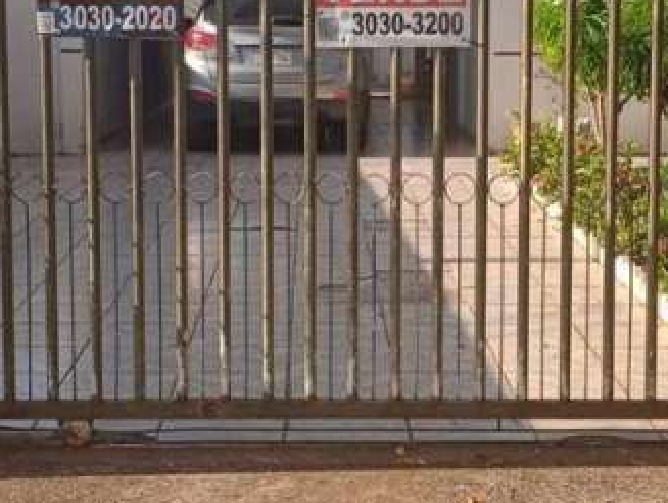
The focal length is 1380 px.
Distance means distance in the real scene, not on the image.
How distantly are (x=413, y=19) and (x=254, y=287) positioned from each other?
409 centimetres

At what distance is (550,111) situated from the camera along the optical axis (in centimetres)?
1376

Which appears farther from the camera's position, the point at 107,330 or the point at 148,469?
the point at 107,330

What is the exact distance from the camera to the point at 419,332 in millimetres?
7365

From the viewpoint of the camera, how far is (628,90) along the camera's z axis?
8025 mm

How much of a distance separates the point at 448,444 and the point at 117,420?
128cm

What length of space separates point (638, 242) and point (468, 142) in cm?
742

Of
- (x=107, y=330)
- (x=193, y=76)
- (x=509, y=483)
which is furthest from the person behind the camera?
(x=193, y=76)

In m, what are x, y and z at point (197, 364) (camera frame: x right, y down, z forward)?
(-0.68, 0.57, 6.94)

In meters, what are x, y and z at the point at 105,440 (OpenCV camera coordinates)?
(-0.88, 0.73, 5.36)

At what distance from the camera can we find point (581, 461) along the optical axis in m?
5.20

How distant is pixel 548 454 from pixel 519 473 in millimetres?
221

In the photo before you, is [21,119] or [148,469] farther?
[21,119]

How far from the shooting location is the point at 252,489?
4.93m

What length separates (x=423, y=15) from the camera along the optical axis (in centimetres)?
498

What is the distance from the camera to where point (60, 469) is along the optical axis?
5.11 m

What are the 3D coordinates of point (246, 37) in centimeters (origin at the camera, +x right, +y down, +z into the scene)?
(-85, -206, 1321)

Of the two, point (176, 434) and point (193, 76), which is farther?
point (193, 76)

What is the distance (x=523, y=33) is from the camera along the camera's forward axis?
4994 millimetres

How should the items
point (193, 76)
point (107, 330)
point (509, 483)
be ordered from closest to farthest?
1. point (509, 483)
2. point (107, 330)
3. point (193, 76)

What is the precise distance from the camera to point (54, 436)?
17.5 feet

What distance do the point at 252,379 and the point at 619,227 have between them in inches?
144

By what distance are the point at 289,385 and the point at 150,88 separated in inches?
556
